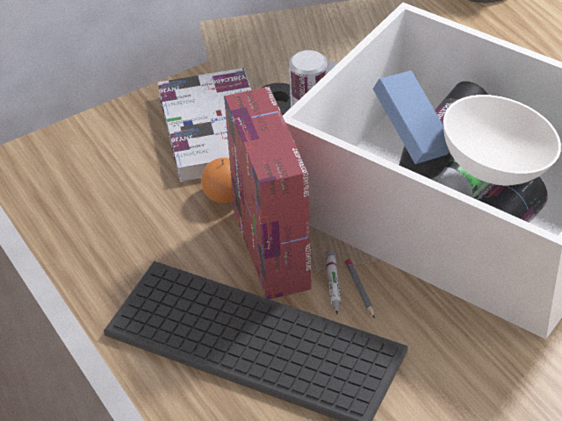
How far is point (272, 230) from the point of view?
61.47 inches

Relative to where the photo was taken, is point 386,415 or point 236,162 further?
point 236,162

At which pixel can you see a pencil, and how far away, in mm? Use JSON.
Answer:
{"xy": [359, 287], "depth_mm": 1648}

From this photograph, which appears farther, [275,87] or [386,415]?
[275,87]

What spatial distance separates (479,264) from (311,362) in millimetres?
240

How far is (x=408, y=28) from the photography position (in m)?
1.816

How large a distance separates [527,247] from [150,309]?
47.7 cm

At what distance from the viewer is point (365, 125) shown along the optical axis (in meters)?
1.845

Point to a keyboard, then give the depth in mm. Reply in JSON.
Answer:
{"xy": [258, 343], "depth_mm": 1578}

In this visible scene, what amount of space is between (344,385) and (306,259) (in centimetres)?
17.5

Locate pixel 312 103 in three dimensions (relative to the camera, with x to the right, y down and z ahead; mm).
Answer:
(41, -141, 1675)

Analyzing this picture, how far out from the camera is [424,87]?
6.133 feet

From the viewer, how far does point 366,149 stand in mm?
1841

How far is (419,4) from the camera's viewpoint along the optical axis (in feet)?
6.850

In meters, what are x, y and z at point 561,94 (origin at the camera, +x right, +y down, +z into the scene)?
(0.377, -0.156, 1.721)

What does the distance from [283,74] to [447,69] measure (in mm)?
278

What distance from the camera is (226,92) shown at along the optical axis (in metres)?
1.903

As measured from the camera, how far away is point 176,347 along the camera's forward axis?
5.177ft
